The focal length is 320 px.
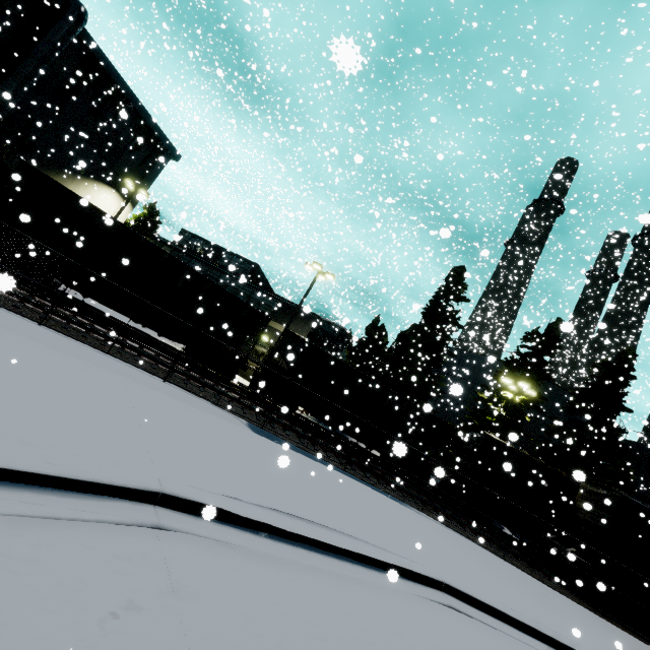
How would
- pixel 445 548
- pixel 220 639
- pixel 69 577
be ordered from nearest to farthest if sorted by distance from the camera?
pixel 69 577 → pixel 220 639 → pixel 445 548

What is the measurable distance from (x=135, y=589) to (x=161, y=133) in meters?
36.5

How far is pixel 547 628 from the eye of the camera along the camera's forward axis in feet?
25.9

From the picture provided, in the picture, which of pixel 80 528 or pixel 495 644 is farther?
pixel 495 644

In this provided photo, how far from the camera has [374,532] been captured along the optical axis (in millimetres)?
7730

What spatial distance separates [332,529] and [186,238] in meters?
36.9

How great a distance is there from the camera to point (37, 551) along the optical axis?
2.98 meters

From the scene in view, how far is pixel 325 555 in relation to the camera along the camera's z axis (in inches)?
229

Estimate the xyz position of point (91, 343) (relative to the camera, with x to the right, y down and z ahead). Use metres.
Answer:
(-7.73, 0.62, 10.78)

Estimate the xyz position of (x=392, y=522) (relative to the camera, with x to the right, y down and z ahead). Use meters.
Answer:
(1.97, 5.76, 9.47)

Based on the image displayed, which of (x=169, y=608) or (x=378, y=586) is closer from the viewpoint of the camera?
(x=169, y=608)

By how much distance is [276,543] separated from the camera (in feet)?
17.2

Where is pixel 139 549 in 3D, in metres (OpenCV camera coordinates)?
(-2.09, 2.53, 3.66)

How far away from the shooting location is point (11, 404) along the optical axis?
4.54 meters

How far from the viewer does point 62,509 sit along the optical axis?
3520 mm

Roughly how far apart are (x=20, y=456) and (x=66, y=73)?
31.0 m

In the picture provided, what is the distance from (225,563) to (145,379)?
7722mm

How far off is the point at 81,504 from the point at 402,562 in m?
6.10

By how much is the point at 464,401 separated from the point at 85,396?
32033mm

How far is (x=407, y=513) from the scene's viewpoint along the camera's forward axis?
1173cm

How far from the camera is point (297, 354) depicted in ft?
61.4

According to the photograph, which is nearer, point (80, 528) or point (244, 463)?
point (80, 528)

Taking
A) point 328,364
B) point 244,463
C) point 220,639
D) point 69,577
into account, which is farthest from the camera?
point 328,364
